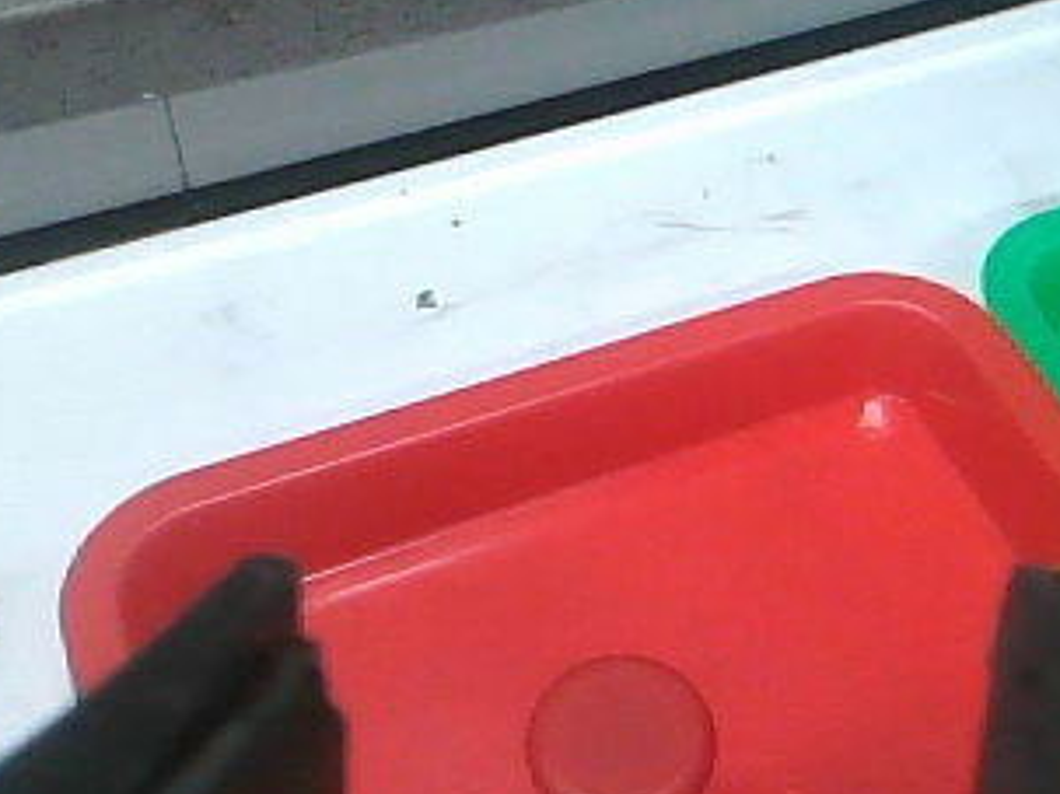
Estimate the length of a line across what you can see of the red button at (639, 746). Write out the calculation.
Real size ≈ 3.7 cm
Opposite edges: (530, 746), (715, 746)
Apparent size = 715 - 530 = 185 px
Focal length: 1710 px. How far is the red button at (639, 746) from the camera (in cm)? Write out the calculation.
Distance = focal length · real size / apparent size = 1710 · 3.7 / 185 = 34.2 cm
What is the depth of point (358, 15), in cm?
52.1
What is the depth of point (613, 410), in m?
0.476
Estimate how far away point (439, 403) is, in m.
0.465
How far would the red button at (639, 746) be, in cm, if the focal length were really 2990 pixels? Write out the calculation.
Distance = focal length · real size / apparent size = 2990 · 3.7 / 185 = 59.8 cm
